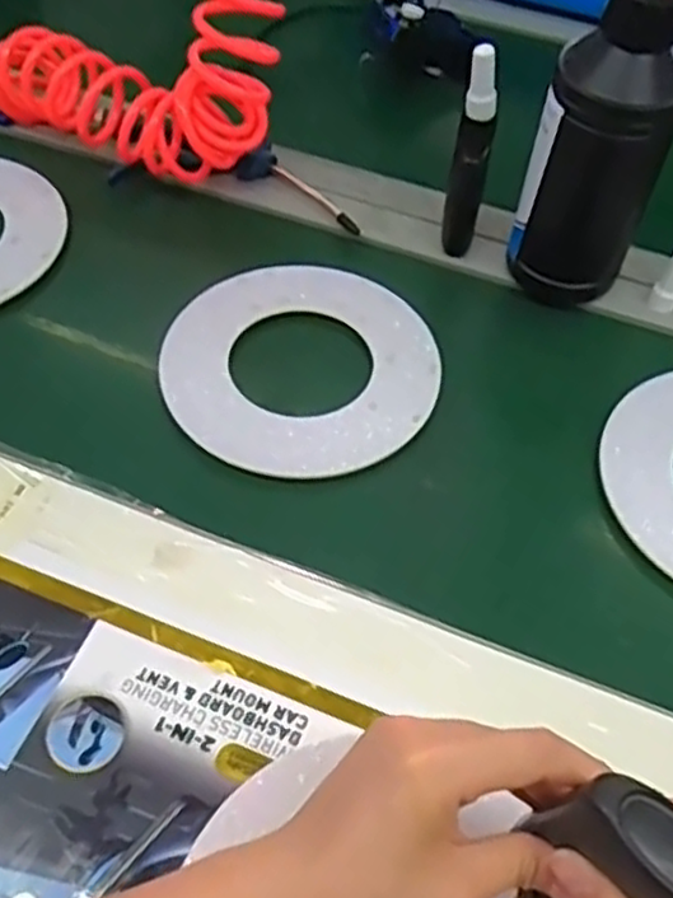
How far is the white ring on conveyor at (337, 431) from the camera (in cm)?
61.0
